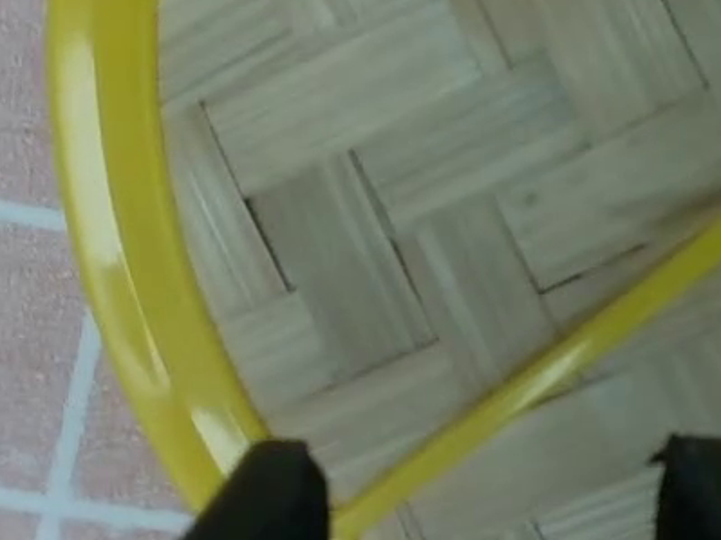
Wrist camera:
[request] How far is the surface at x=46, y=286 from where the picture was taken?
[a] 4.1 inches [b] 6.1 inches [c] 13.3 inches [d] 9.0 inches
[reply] d
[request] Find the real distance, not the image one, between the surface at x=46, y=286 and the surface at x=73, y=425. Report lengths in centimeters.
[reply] 2.0 centimeters.
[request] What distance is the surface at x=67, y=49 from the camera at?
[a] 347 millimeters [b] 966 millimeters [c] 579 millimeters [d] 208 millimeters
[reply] d
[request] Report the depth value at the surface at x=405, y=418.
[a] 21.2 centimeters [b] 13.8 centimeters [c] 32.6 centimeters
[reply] a
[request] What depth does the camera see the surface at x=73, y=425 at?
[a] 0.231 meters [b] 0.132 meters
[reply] a
